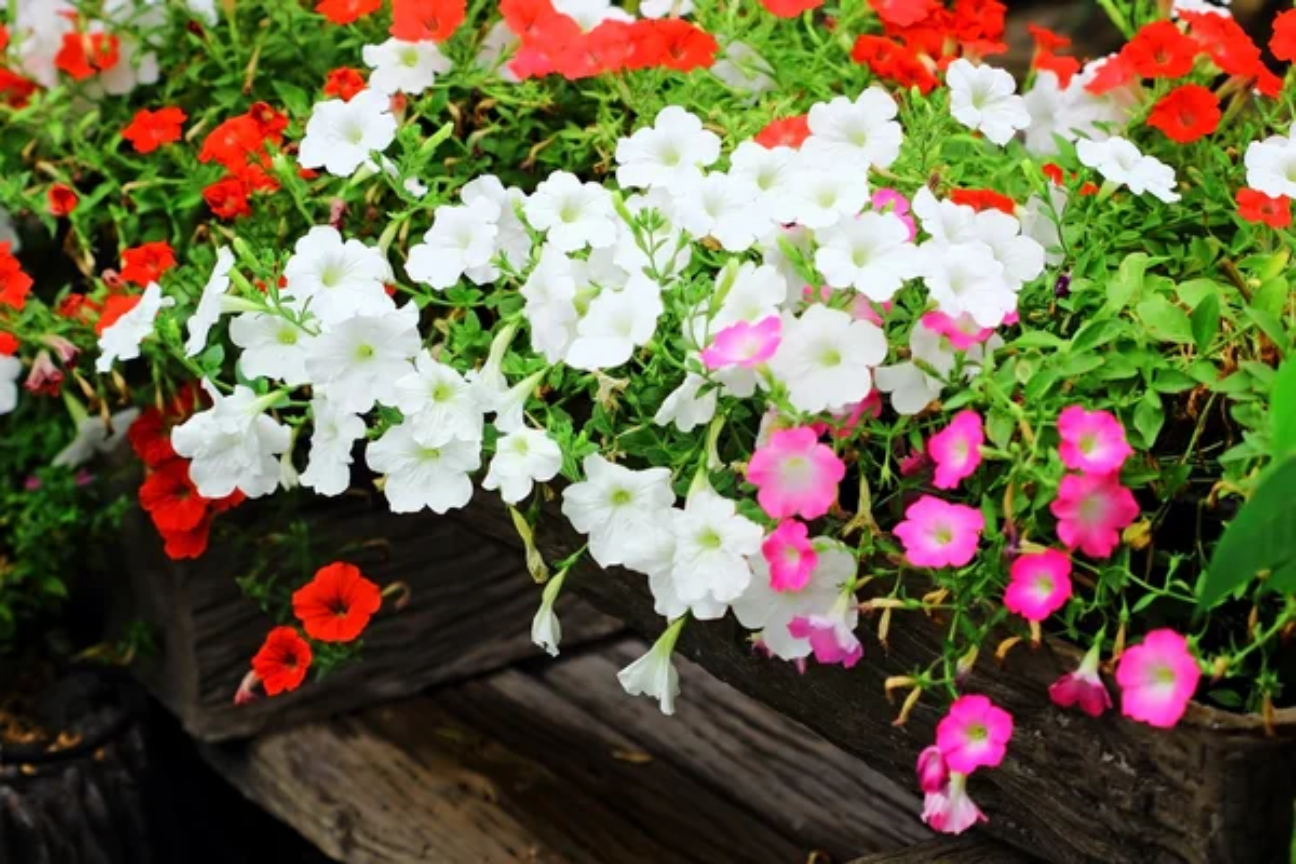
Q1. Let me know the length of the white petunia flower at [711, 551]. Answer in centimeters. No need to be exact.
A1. It measures roughly 7 cm.

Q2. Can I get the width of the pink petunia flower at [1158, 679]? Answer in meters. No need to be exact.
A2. About 0.05 m, judging by the image.

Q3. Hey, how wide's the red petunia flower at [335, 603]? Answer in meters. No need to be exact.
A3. roughly 0.05 m

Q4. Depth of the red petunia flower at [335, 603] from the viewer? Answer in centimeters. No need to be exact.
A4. Around 179 cm.

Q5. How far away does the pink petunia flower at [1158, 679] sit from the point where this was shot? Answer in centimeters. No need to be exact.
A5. 134 cm.

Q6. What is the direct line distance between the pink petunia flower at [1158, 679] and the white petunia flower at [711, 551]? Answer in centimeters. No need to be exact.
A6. The distance is about 25 cm.

